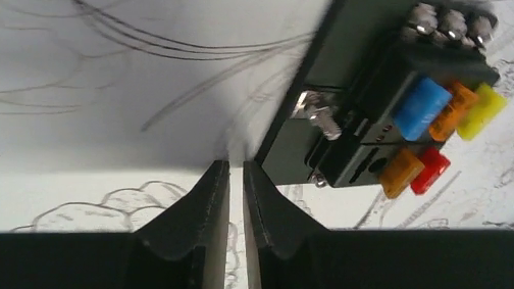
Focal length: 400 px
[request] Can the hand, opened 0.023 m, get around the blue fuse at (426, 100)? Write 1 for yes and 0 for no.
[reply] 1
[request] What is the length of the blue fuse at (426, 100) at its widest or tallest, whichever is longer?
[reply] Around 0.019 m
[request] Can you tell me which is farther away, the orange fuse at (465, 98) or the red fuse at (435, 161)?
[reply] The red fuse
